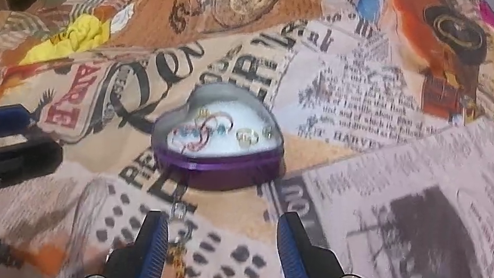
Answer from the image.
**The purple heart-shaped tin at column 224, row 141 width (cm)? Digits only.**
9.9

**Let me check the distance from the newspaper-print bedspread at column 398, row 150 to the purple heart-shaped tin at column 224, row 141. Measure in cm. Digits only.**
15.5

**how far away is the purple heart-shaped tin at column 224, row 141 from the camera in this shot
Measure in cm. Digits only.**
25.7

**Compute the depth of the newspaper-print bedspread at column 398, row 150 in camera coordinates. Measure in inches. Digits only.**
10.2

